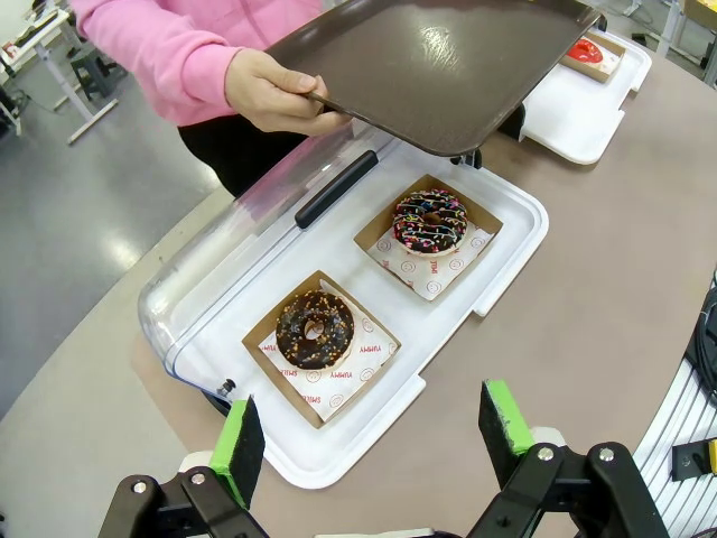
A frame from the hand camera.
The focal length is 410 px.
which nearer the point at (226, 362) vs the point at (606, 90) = The point at (226, 362)
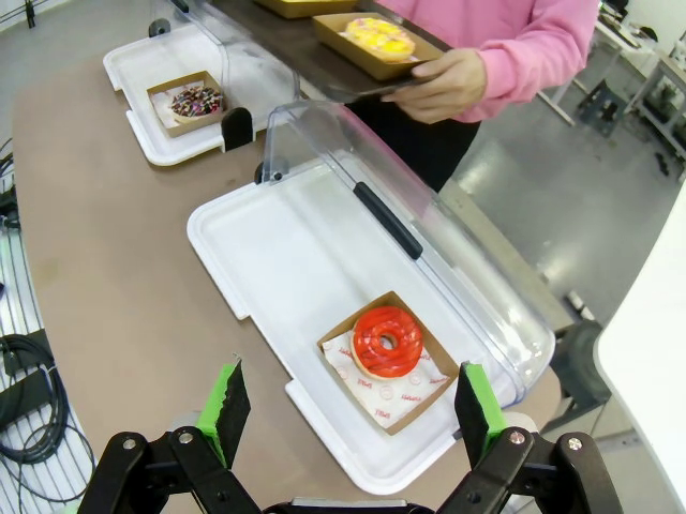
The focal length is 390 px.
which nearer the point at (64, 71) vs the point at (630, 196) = The point at (64, 71)
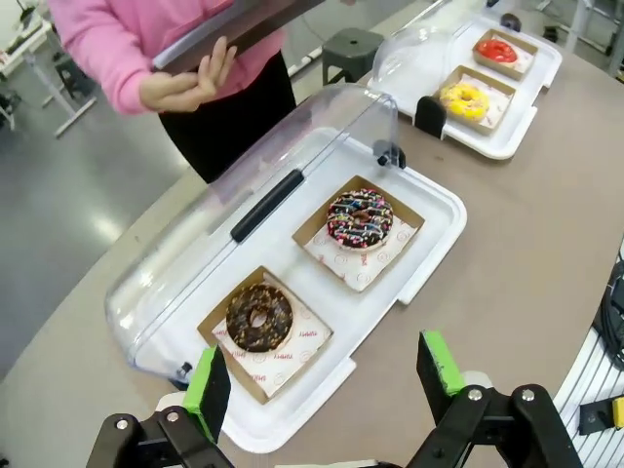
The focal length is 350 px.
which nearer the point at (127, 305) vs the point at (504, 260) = The point at (127, 305)
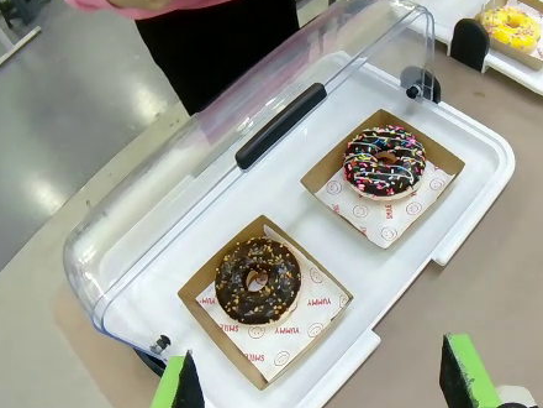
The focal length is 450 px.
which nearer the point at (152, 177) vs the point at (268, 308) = The point at (152, 177)
